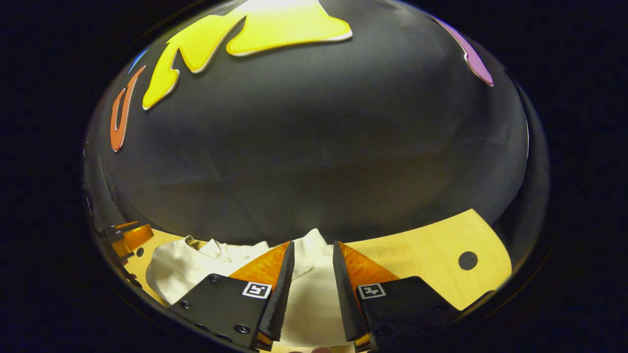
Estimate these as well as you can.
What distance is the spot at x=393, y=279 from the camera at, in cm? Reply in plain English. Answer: The camera is separated from the spot at x=393, y=279 by 7.2 cm.
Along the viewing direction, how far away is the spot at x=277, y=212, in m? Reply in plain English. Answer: The camera sees the spot at x=277, y=212 at a depth of 0.232 m.
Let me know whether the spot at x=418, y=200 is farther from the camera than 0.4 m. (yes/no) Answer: no
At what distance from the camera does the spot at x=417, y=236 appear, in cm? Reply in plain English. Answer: The spot at x=417, y=236 is at a depth of 24.6 cm.
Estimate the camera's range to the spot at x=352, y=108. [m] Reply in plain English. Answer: The depth of the spot at x=352, y=108 is 0.149 m.
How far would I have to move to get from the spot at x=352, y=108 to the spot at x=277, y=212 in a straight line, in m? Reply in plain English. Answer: Going straight from the spot at x=352, y=108 to the spot at x=277, y=212 covers 0.193 m.
